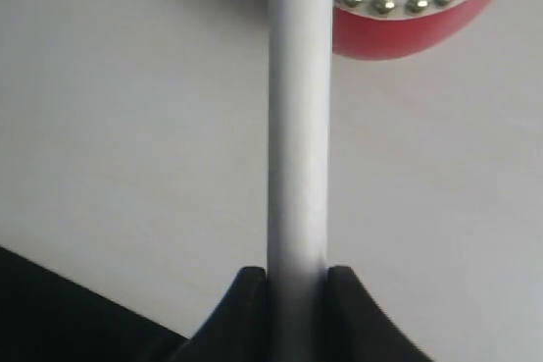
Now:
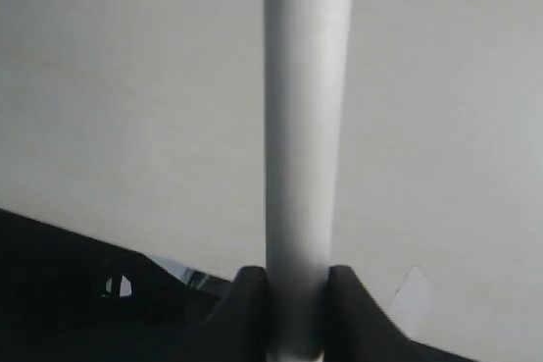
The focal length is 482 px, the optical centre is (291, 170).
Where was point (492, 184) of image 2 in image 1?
[472, 313]
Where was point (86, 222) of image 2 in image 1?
[173, 320]
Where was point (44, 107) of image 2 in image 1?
[169, 231]
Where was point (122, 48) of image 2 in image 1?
[230, 196]
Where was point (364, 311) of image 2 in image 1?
on the gripper
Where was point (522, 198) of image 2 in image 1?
[495, 327]
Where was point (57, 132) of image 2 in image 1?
[172, 249]
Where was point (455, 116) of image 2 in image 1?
[442, 259]
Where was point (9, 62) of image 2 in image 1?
[156, 199]
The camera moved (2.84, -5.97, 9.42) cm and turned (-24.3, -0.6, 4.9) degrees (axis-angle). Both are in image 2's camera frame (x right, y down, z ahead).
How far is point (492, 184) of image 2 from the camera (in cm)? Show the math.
In image 1: (472, 313)
Lens distortion: small
With the camera's turn undone = (472, 313) rotated by (24.3, 0.6, -4.9) degrees = (476, 89)
Disparity in y = 89 - 184 = -95 px
Pixels from centre = 89 - 170 = -81 px
Depth = (focal length * move down - pixels from centre * move ahead) / disparity = (482 * (-5.97) - (-81) * 9.42) / (-95) = (-2877.54 - (-763.02)) / (-95) = -2114.52 / (-95) = 22.3 cm
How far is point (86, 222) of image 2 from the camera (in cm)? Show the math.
In image 1: (173, 320)
Lens distortion: small
With the camera's turn undone = (173, 320) rotated by (24.3, 0.6, -4.9) degrees = (187, 120)
Disparity in y = 120 - 222 = -102 px
Pixels from centre = 120 - 170 = -50 px
Depth = (focal length * move down - pixels from centre * move ahead) / disparity = (482 * (-5.97) - (-50) * 9.42) / (-102) = (-2877.54 - (-471)) / (-102) = -2406.54 / (-102) = 23.6 cm
